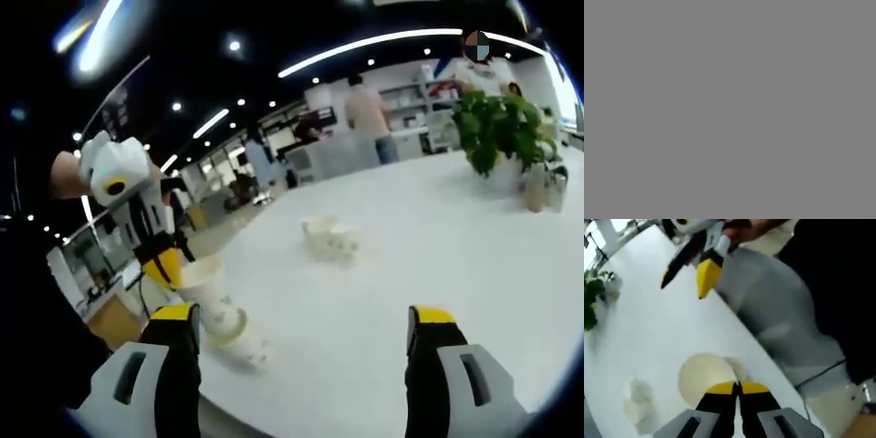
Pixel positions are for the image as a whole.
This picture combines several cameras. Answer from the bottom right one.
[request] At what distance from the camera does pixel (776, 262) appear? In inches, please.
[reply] 8.8 inches.
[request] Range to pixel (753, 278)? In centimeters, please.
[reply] 28.0 centimeters.
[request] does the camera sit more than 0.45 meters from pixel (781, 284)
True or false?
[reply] False.
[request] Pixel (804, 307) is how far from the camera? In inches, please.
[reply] 8.7 inches.
